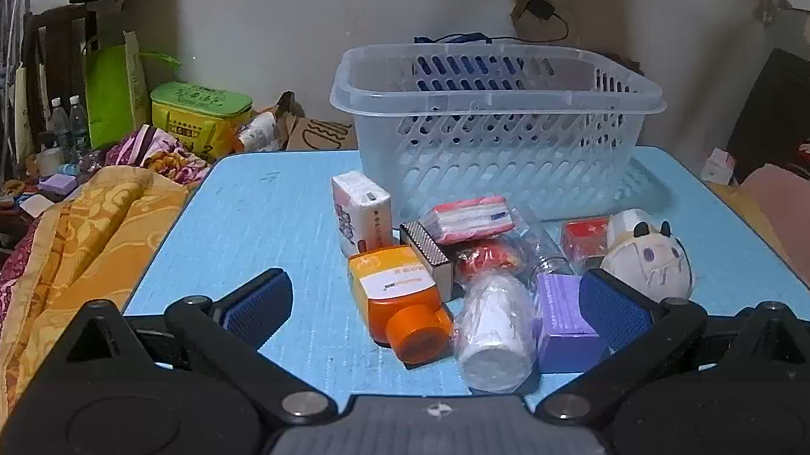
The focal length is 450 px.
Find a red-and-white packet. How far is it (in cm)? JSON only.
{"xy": [474, 220], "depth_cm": 30.9}
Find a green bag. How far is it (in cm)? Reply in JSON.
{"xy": [114, 95], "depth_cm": 91.3}
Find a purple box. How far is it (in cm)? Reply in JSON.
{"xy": [563, 315], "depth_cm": 25.1}
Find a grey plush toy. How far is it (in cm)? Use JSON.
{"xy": [650, 259], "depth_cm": 27.0}
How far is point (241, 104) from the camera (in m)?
1.103
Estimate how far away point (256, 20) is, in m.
1.076
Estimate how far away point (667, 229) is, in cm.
28.7
